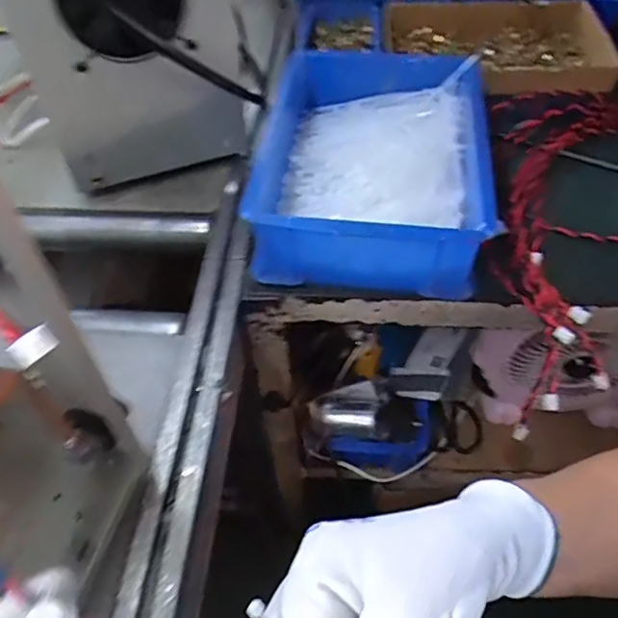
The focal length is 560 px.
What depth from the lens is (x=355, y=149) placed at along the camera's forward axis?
58.5cm

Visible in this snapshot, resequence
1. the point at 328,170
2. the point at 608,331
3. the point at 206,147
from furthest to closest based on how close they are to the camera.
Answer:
the point at 206,147, the point at 328,170, the point at 608,331

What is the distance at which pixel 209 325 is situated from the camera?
510 millimetres

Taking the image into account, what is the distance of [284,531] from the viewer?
107.7 centimetres

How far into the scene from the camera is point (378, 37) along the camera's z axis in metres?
0.722

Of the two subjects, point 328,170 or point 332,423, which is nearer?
point 328,170

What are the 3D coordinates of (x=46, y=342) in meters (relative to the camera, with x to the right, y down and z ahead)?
(-0.093, 0.012, 0.200)

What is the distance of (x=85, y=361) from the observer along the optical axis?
314mm

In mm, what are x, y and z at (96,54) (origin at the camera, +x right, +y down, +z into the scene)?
(-196, -236, 521)

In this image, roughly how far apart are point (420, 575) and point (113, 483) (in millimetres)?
232

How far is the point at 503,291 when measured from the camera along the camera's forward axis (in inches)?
19.82

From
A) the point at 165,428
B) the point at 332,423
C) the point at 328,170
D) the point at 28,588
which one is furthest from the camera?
the point at 332,423

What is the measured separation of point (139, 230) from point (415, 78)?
1.181 ft

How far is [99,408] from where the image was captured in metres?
0.351

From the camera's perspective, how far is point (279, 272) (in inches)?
19.79

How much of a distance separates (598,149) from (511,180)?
130 mm

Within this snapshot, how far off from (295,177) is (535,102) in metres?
0.318

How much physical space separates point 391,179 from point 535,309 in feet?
0.588

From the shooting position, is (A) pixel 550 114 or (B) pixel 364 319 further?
(A) pixel 550 114

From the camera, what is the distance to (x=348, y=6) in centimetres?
83.7

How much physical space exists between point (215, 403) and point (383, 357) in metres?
0.442

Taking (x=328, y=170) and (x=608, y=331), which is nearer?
(x=608, y=331)

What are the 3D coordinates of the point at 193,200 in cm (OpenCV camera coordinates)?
(-13.3, -12.6, 65.3)
